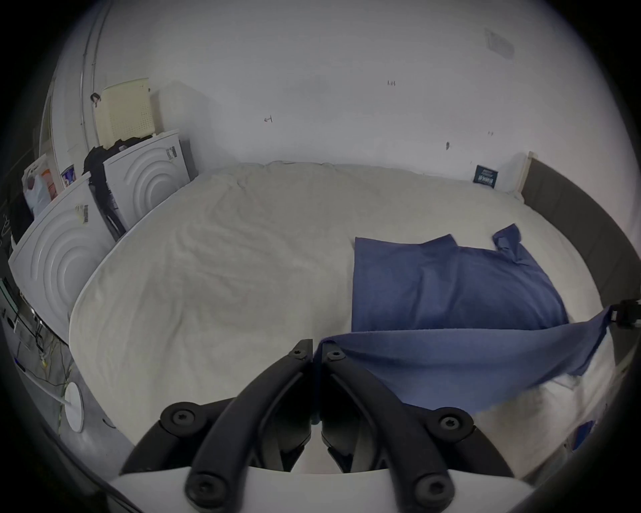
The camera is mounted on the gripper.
Out of the spot at pixel (179, 154) and the spot at pixel (252, 272), closest to the camera is the spot at pixel (252, 272).
Out of the spot at pixel (446, 185) and the spot at pixel (301, 293), closest to the camera is the spot at pixel (301, 293).
Out of the spot at pixel (460, 139) and the spot at pixel (432, 243), closest to the camera is the spot at pixel (432, 243).
A straight line from the spot at pixel (252, 272) to the spot at pixel (179, 154) would be 45 inches long.
